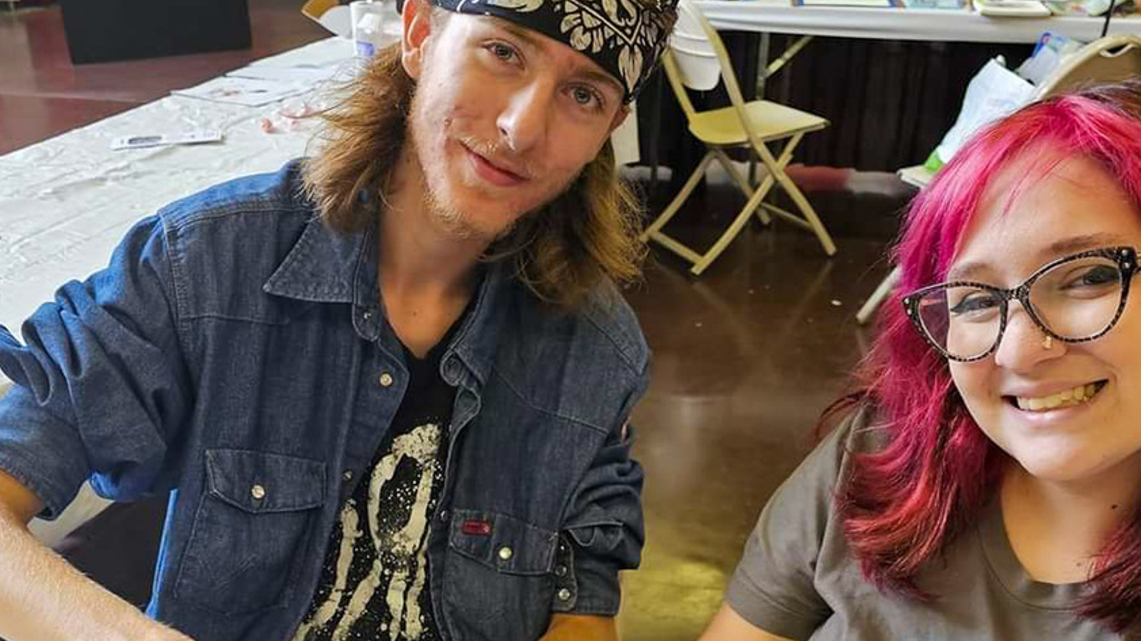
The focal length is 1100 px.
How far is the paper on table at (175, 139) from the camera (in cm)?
263.3
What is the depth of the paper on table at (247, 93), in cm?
306.1
